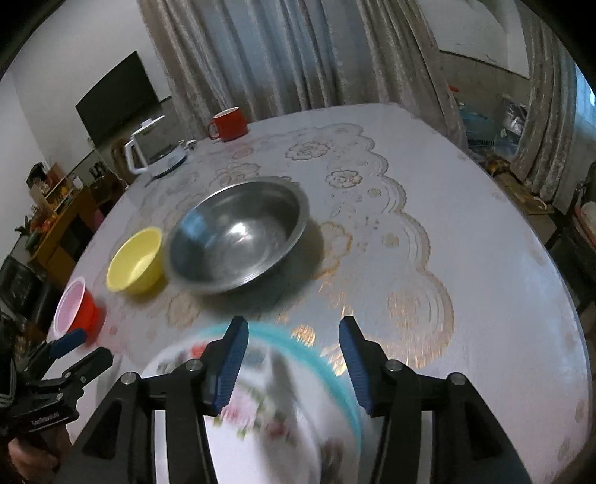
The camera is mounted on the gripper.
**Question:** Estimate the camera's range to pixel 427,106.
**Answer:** 108.1 cm

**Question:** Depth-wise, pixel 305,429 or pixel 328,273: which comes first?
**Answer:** Pixel 305,429

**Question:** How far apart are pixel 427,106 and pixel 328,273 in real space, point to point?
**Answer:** 160.1 cm

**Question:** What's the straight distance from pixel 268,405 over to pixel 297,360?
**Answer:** 4.7 cm

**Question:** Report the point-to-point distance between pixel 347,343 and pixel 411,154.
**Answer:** 39.1 cm

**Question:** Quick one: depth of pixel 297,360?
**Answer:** 14.6 cm

